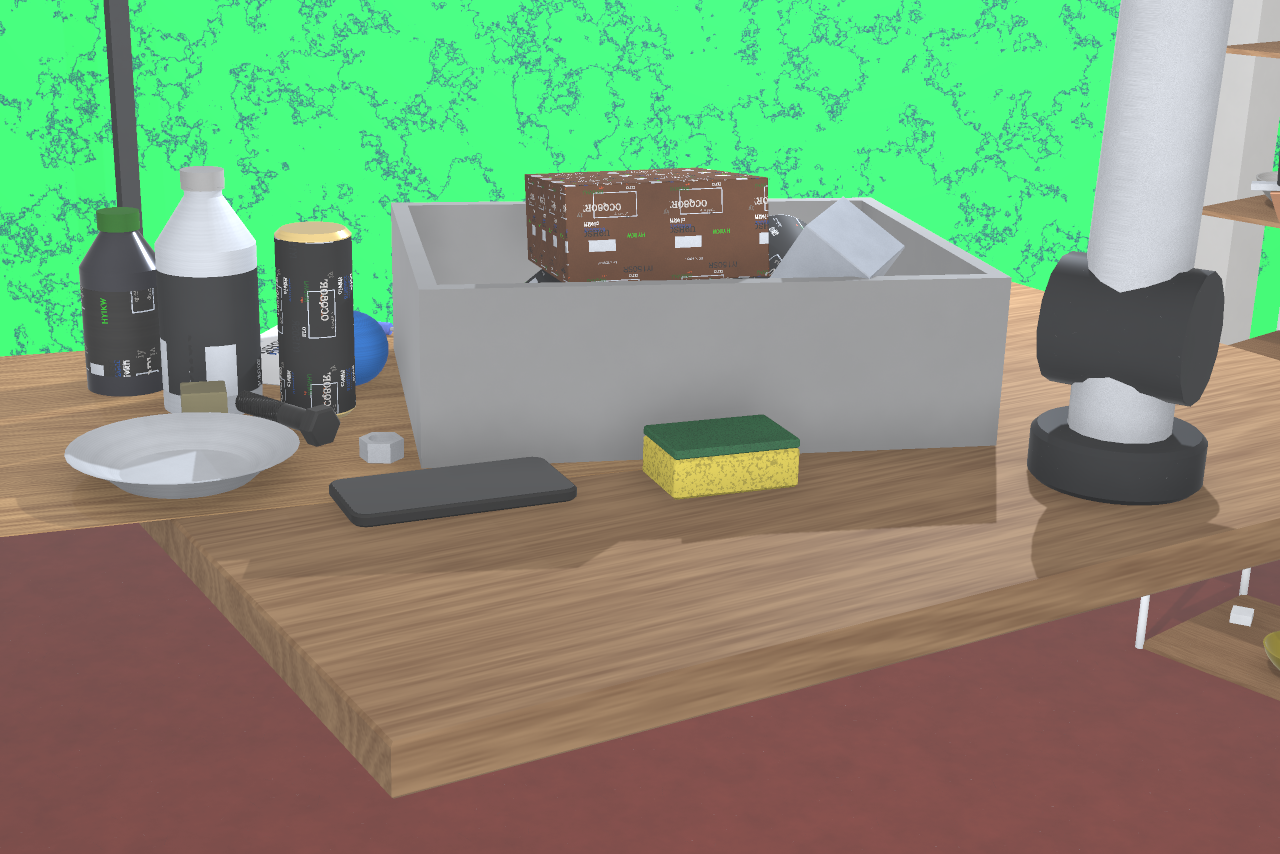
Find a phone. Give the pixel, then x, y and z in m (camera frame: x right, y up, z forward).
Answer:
(450, 491), at (-0.117, -0.040, 1.072)

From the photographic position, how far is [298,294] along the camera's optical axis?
1.195 m

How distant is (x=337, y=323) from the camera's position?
1209mm

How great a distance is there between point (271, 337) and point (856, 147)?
2.299 m

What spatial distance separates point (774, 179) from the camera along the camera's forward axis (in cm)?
349.9

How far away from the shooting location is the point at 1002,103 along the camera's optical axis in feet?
11.253

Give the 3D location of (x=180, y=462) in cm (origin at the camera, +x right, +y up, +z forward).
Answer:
(-29.8, -2.3, 112.3)

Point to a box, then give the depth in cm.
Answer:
[648,224], 116.0 cm

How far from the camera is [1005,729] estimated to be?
7.798 ft

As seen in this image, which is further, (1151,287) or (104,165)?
(104,165)

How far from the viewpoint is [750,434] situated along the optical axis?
1.118 meters

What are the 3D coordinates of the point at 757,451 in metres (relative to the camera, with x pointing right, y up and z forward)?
(0.075, -0.016, 1.103)

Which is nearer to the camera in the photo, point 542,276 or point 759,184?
point 759,184

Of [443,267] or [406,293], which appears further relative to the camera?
[443,267]

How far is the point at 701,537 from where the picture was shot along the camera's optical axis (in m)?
1.033

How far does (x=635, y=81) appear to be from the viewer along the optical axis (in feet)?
11.334

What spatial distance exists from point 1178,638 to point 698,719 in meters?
0.800

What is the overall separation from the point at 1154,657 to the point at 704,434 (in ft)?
5.576

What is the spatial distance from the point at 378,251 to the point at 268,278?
0.242 meters
